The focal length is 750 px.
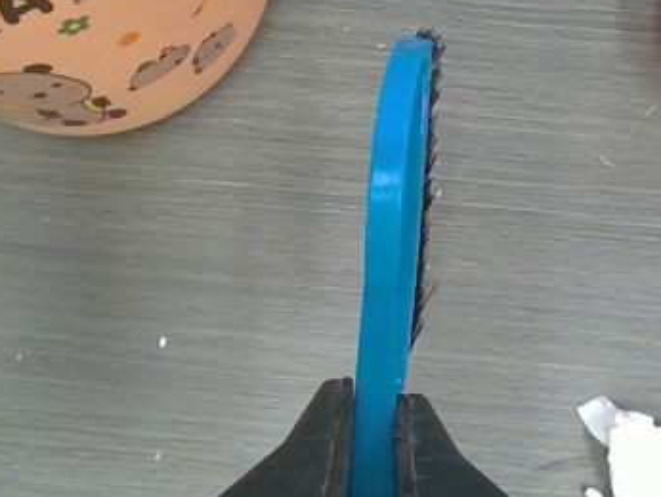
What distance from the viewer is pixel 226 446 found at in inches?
15.87

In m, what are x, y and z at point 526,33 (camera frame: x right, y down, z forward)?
(0.111, -0.121, 0.426)

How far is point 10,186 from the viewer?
1.433 ft

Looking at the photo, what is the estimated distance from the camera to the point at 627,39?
0.421m

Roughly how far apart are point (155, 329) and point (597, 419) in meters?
0.245

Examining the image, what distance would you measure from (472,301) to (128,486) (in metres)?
0.212

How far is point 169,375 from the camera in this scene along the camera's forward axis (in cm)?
41.2

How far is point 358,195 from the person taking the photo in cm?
41.9

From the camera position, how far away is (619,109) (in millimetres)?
415

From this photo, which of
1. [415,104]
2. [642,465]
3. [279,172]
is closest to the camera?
[415,104]

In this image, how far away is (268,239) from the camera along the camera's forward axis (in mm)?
419

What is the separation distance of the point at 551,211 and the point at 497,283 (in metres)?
0.050

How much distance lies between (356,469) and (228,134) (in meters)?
0.332

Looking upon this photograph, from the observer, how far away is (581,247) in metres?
0.404

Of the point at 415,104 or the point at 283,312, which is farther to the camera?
the point at 283,312

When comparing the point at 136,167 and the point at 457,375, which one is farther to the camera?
the point at 136,167

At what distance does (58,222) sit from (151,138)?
70 mm

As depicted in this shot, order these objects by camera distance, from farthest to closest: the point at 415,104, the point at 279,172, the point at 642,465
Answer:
the point at 279,172
the point at 642,465
the point at 415,104

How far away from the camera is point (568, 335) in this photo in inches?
15.63

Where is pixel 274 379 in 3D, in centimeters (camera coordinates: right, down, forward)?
(-3.0, 7.2, 40.7)

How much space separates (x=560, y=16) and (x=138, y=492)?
1.158 ft

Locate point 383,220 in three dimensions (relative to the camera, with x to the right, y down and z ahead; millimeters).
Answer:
(10, -5, 142)

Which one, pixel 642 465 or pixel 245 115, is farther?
pixel 245 115
